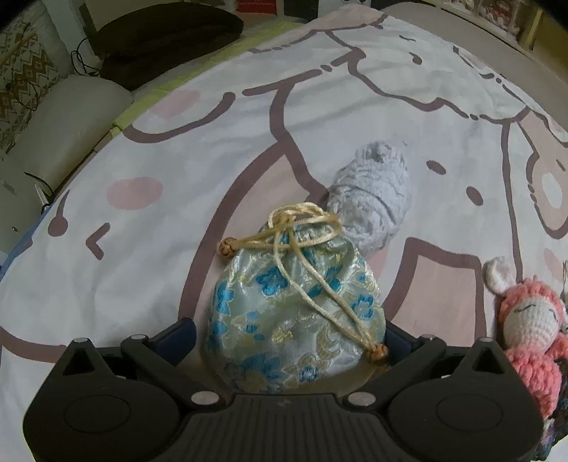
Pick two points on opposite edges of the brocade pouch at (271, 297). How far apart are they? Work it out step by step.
Physical size ≈ 7.9 cm
Edge pixels: (212, 297), (378, 298)
Size in the image = √((378 − 212)² + (298 − 297)²) = 166 px
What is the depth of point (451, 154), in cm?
20.2
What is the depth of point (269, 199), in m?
0.17
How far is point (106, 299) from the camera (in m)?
0.14
